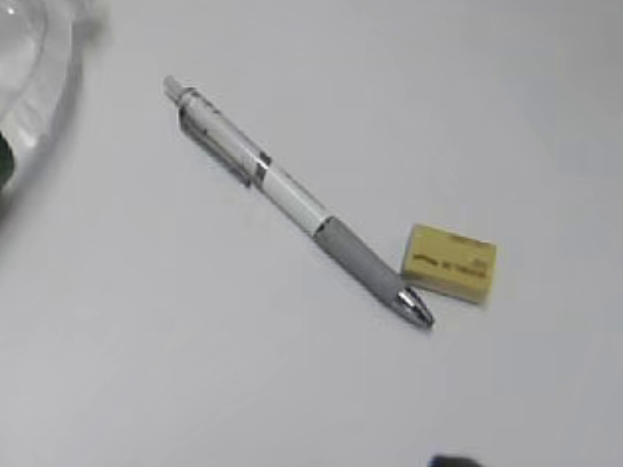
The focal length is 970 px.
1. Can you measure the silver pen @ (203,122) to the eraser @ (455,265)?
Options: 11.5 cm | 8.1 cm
11.5 cm
